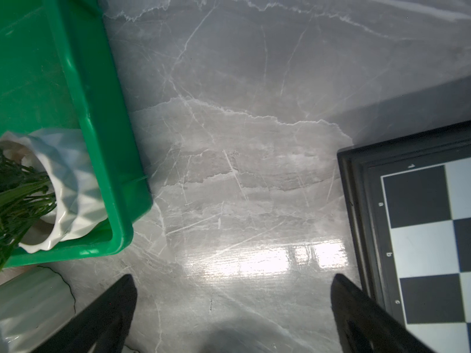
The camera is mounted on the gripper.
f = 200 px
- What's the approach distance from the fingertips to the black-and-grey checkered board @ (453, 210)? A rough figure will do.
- 4 centimeters.
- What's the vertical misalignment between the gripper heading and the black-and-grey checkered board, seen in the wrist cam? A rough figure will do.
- Up by 1 centimeter.
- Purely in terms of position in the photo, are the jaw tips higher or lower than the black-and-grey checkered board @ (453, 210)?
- The jaw tips are lower in the photo.
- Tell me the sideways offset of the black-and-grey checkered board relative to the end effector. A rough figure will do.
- Right by 14 centimeters.
